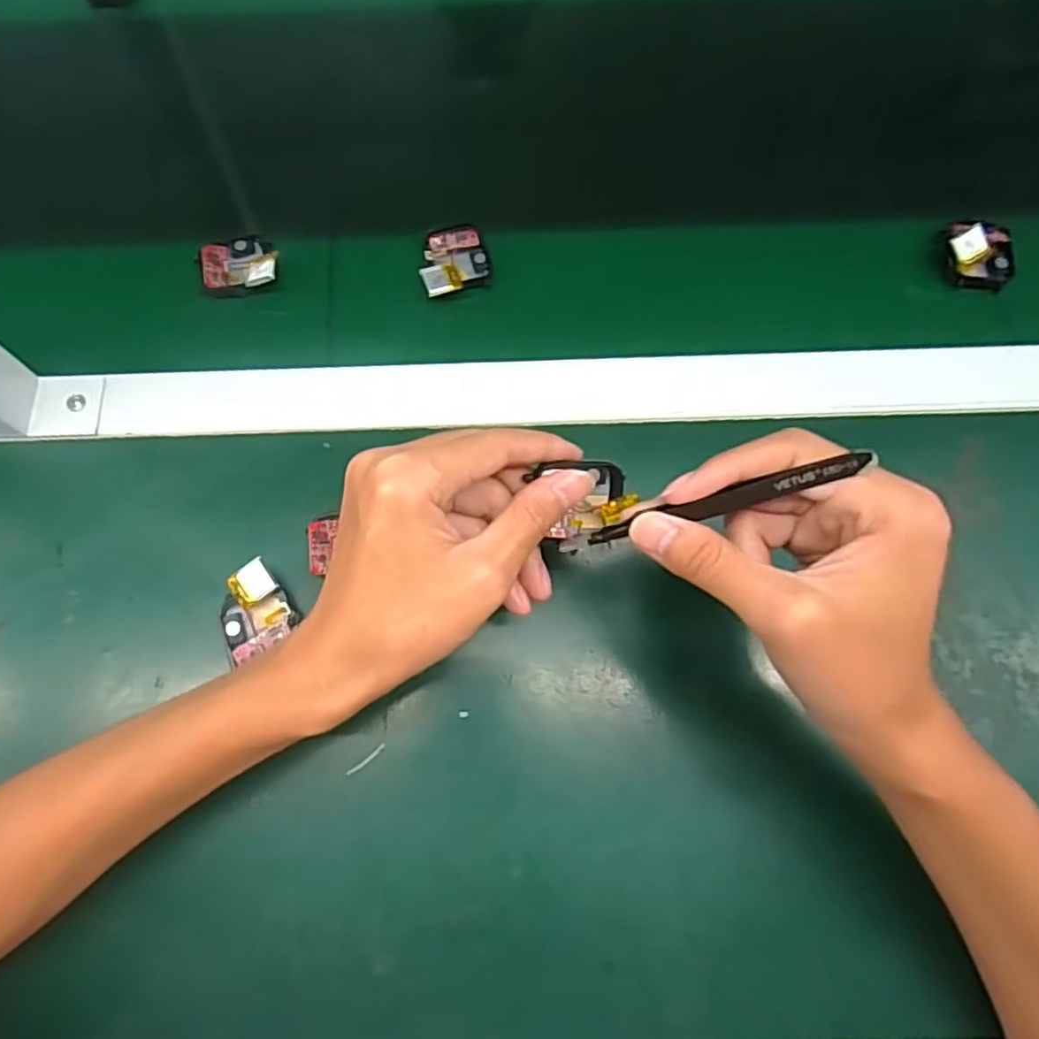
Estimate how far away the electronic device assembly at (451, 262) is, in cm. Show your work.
Edge pixels: (418, 273), (488, 254)
Actual size across the view ≈ 4.5 cm
Apparent size = √((488 - 418)² + (273 - 254)²) = 73 px
Focal length ≈ 660 px
Depth = focal length × actual size / apparent size = 660 × 4.5 / 73 = 40.7 cm
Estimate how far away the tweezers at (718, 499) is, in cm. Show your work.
Edge pixels: (588, 540), (875, 458)
Actual size across the view ≈ 11.8 cm
Apparent size = √((875 - 588)² + (540 - 458)²) = 298 px
Depth = focal length × actual size / apparent size = 660 × 11.8 / 298 = 26.1 cm
